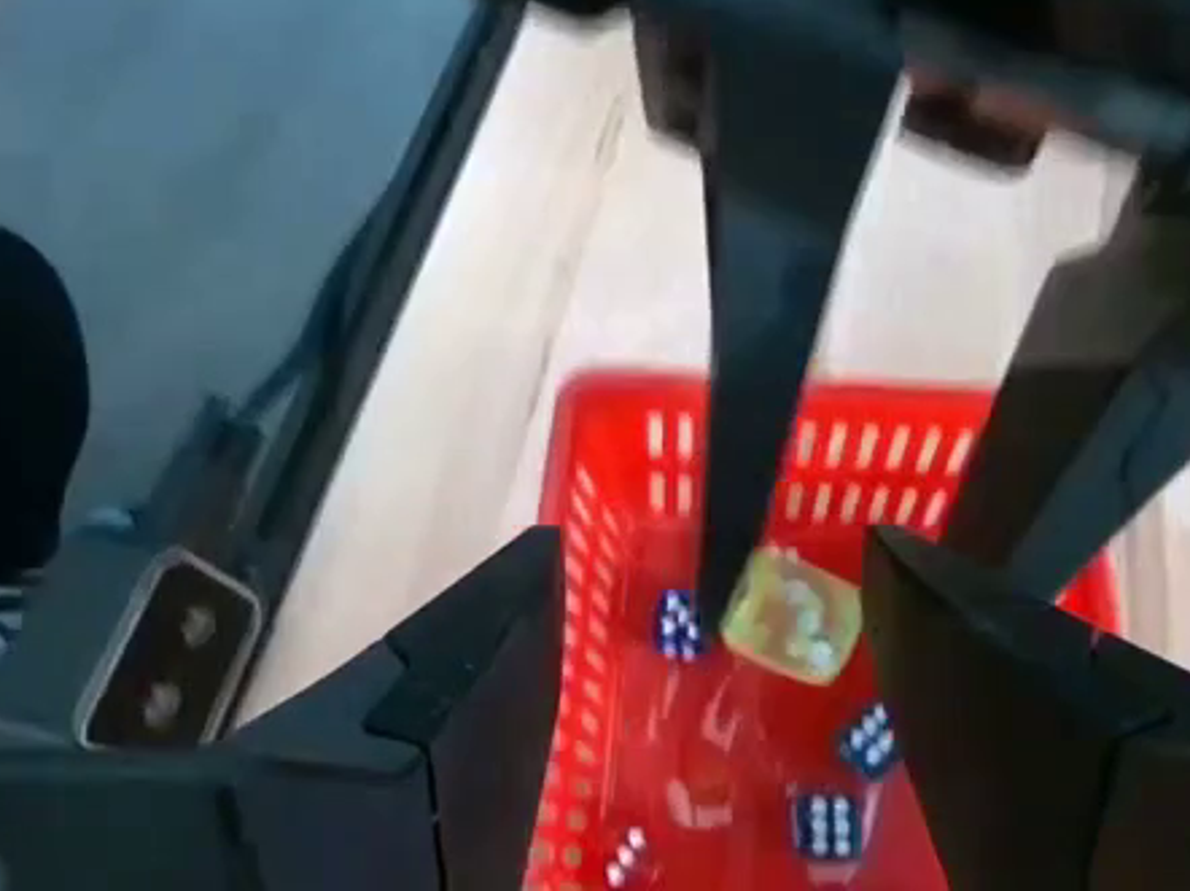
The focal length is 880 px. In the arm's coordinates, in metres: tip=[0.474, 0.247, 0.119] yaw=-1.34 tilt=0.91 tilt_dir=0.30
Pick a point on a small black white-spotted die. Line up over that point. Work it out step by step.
Small black white-spotted die: at (674, 609)
Going straight down, the gripper lands at: (733, 739)
Offset right in the picture ≈ -0.013 m
Offset up in the picture ≈ 0.029 m
Picture right, in the arm's axes = (cos(yaw), sin(yaw)) = (cos(-1.34), sin(-1.34)) = (0.229, -0.973)
Picture up, in the arm's axes = (-sin(yaw), cos(yaw)) = (0.973, 0.229)
Move = offset right × picture right + offset up × picture up = -0.013 × (0.229, -0.973) + 0.029 × (0.973, 0.229) = (0.025, 0.019) m
Target = tip + move = (0.474, 0.247) + (0.025, 0.019) = (0.499, 0.266) m
Length of the move = √(0.025² + 0.019²) = 0.031 m
Lined up before the move (within 0.02 m)? 0.031 ≥ 0.02, so no
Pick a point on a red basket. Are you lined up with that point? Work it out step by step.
Red basket: at (693, 744)
Going straight down, the gripper lands at: (733, 739)
Offset right in the picture ≈ -0.009 m
Offset up in the picture ≈ -0.001 m
Picture right, in the arm's axes = (cos(yaw), sin(yaw)) = (cos(-1.34), sin(-1.34)) = (0.229, -0.973)
Picture up, in the arm's axes = (-sin(yaw), cos(yaw)) = (0.973, 0.229)
Move = offset right × picture right + offset up × picture up = -0.009 × (0.229, -0.973) + (-0.001) × (0.973, 0.229) = (-0.003, 0.009) m
Target = tip + move = (0.474, 0.247) + (-0.003, 0.009) = (0.471, 0.256) m
Length of the move = √((-0.003)² + 0.009²) = 0.009 m
Lined up (within 0.02 m)? 0.009 < 0.02, so yes
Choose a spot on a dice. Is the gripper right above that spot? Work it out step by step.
Dice: at (868, 738)
Going straight down, the gripper lands at: (733, 739)
Offset right in the picture ≈ 0.030 m
Offset up in the picture ≈ -0.002 m
Picture right, in the arm's axes = (cos(yaw), sin(yaw)) = (cos(-1.34), sin(-1.34)) = (0.229, -0.973)
Picture up, in the arm's axes = (-sin(yaw), cos(yaw)) = (0.973, 0.229)
Move = offset right × picture right + offset up × picture up = 0.030 × (0.229, -0.973) + (-0.002) × (0.973, 0.229) = (0.005, -0.030) m
Target = tip + move = (0.474, 0.247) + (0.005, -0.030) = (0.479, 0.217) m
Length of the move = √(0.005² + (-0.030)²) = 0.030 m
Lined up (within 0.02 m)? 0.030 ≥ 0.02, so no
